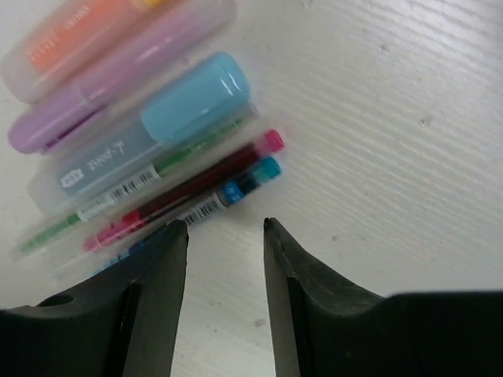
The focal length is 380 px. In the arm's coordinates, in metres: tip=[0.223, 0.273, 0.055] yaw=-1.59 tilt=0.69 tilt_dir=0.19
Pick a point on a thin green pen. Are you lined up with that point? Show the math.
Thin green pen: pixel (120, 189)
Going straight down, the gripper lands at: (237, 206)
Gap right in the picture ~ -0.054 m
Gap up in the picture ~ 0.008 m
Picture right, in the arm's axes = (cos(yaw), sin(yaw)) = (cos(-1.59), sin(-1.59)) = (-0.019, -1.000)
Picture up, in the arm's axes = (-sin(yaw), cos(yaw)) = (1.000, -0.019)
Move = gap right * picture right + gap up * picture up = -0.054 * (-0.019, -1.000) + 0.008 * (1.000, -0.019) = (0.009, 0.054) m
New position = tip + move = (0.223, 0.273) + (0.009, 0.054) = (0.232, 0.327) m
Distance to move = sqrt(0.009**2 + 0.054**2) = 0.055 m
Lined up (within 0.02 m)? 0.055 >= 0.02, so no
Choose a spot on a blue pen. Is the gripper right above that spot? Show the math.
Blue pen: pixel (241, 184)
Going straight down, the gripper lands at: (237, 206)
Gap right in the picture ~ 0.003 m
Gap up in the picture ~ 0.012 m
Picture right, in the arm's axes = (cos(yaw), sin(yaw)) = (cos(-1.59), sin(-1.59)) = (-0.019, -1.000)
Picture up, in the arm's axes = (-sin(yaw), cos(yaw)) = (1.000, -0.019)
Move = gap right * picture right + gap up * picture up = 0.003 * (-0.019, -1.000) + 0.012 * (1.000, -0.019) = (0.012, -0.003) m
New position = tip + move = (0.223, 0.273) + (0.012, -0.003) = (0.235, 0.270) m
Distance to move = sqrt(0.012**2 + (-0.003)**2) = 0.012 m
Lined up (within 0.02 m)? 0.012 < 0.02, so yes
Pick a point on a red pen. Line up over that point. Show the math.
Red pen: pixel (188, 184)
Going straight down, the gripper lands at: (237, 206)
Gap right in the picture ~ -0.022 m
Gap up in the picture ~ 0.011 m
Picture right, in the arm's axes = (cos(yaw), sin(yaw)) = (cos(-1.59), sin(-1.59)) = (-0.019, -1.000)
Picture up, in the arm's axes = (-sin(yaw), cos(yaw)) = (1.000, -0.019)
Move = gap right * picture right + gap up * picture up = -0.022 * (-0.019, -1.000) + 0.011 * (1.000, -0.019) = (0.011, 0.022) m
New position = tip + move = (0.223, 0.273) + (0.011, 0.022) = (0.234, 0.295) m
Distance to move = sqrt(0.011**2 + 0.022**2) = 0.025 m
Lined up to begin with (within 0.02 m)? 0.025 >= 0.02, so no
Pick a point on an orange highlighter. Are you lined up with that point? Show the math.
Orange highlighter: pixel (110, 5)
Going straight down, the gripper lands at: (237, 206)
Gap right in the picture ~ -0.047 m
Gap up in the picture ~ 0.085 m
Picture right, in the arm's axes = (cos(yaw), sin(yaw)) = (cos(-1.59), sin(-1.59)) = (-0.019, -1.000)
Picture up, in the arm's axes = (-sin(yaw), cos(yaw)) = (1.000, -0.019)
Move = gap right * picture right + gap up * picture up = -0.047 * (-0.019, -1.000) + 0.085 * (1.000, -0.019) = (0.086, 0.045) m
New position = tip + move = (0.223, 0.273) + (0.086, 0.045) = (0.309, 0.318) m
Distance to move = sqrt(0.086**2 + 0.045**2) = 0.097 m
Lined up (within 0.02 m)? 0.097 >= 0.02, so no
